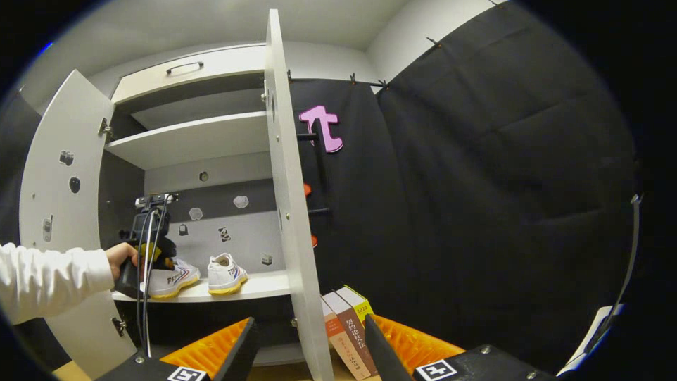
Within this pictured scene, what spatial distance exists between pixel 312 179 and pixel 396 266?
0.595 metres

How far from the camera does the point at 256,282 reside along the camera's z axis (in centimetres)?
49.7

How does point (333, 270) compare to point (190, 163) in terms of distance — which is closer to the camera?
point (190, 163)

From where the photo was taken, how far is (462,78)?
31.35 inches

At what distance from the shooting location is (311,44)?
6.448 ft

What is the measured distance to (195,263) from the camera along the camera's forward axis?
64.0 cm

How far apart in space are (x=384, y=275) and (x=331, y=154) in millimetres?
676

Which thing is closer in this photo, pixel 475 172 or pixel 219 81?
pixel 219 81

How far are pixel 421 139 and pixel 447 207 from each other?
1.322 feet

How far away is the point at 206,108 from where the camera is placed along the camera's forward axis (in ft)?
2.198

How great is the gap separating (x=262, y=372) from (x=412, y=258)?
848 mm

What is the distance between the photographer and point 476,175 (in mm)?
795

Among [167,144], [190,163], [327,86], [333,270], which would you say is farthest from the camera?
[327,86]

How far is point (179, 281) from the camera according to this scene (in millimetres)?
346

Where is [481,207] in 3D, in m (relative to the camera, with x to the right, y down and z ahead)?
(0.578, 0.058, 0.770)

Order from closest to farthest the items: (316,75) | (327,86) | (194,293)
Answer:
(194,293) → (327,86) → (316,75)

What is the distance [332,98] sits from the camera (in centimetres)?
114.7

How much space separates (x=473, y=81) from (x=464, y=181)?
0.511 metres

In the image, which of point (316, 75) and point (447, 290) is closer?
point (447, 290)

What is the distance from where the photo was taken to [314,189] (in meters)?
0.970

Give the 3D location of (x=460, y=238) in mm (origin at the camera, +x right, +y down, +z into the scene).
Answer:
(529, 212, 843)

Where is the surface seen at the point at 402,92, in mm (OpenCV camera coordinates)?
(383, -638, 1148)

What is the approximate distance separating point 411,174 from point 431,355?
1099 millimetres
